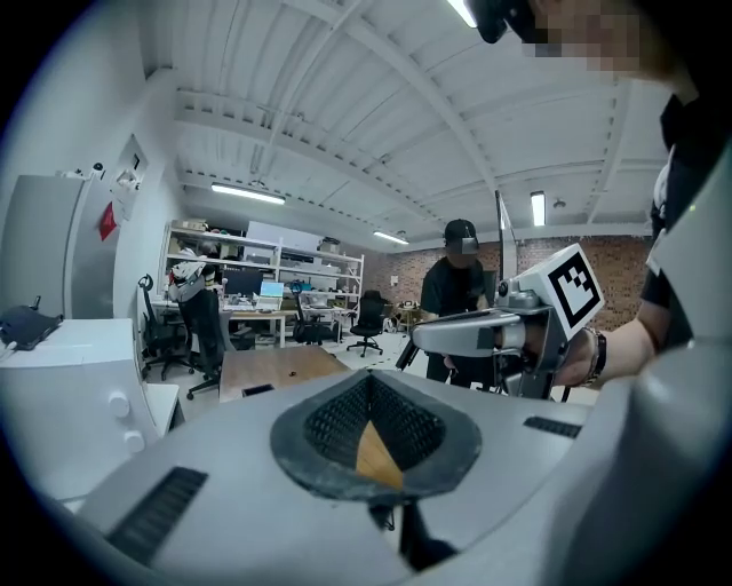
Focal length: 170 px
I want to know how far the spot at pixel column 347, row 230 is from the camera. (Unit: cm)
458.7 cm.
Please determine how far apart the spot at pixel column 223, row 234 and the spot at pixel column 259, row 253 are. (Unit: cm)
approx 182.3 cm
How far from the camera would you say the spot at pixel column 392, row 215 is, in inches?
Looks like 154.7 in.
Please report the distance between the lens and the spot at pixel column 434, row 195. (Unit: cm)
I'd say 280.4 cm.
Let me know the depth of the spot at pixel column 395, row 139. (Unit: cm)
I'd estimate 166.2 cm.
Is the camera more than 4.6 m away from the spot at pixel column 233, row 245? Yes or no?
no
